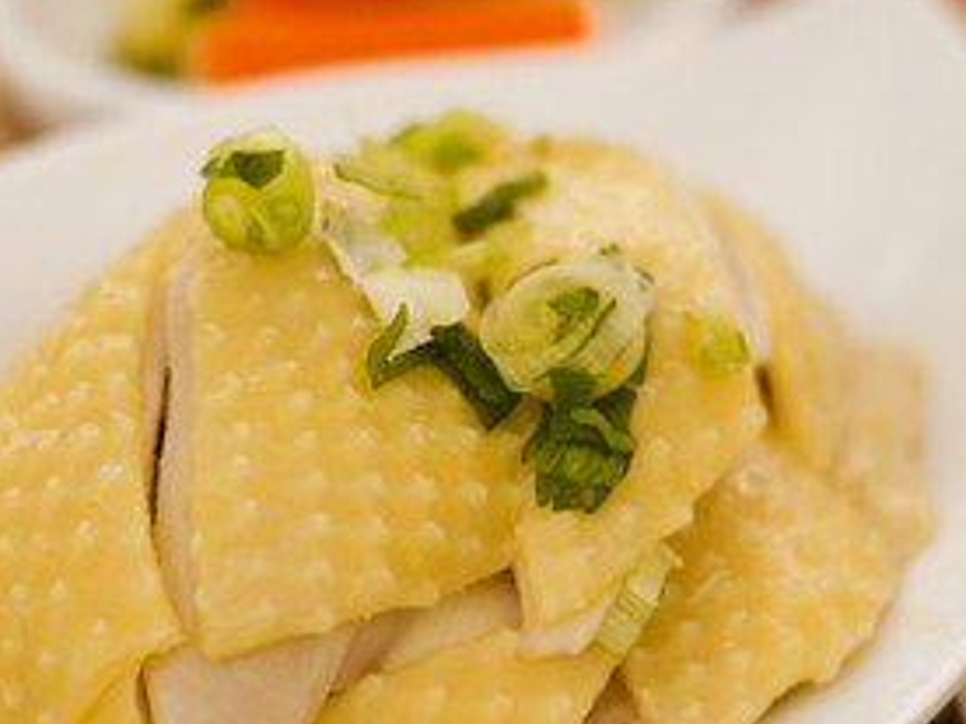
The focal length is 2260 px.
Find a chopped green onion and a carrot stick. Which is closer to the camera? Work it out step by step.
Chopped green onion: pixel (572, 323), depth: about 22.1 cm
Carrot stick: pixel (376, 29), depth: about 36.5 cm
Comparison: 22.1 < 36.5
Closer: chopped green onion
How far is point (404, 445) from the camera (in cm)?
21.9
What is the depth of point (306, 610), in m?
0.213
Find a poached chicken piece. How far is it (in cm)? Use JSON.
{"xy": [309, 599], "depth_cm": 21.3}
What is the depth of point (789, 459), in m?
0.245
